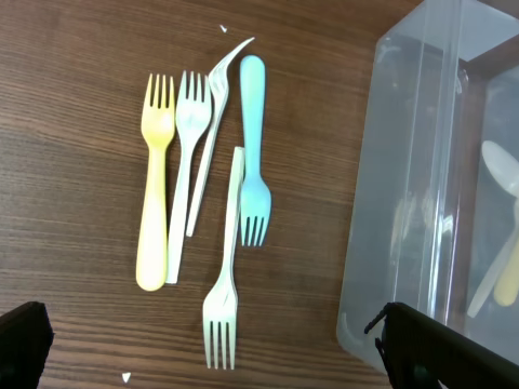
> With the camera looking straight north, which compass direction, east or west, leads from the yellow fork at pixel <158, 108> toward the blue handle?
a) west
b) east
b
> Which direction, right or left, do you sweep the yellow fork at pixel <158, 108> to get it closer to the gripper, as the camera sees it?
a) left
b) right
b
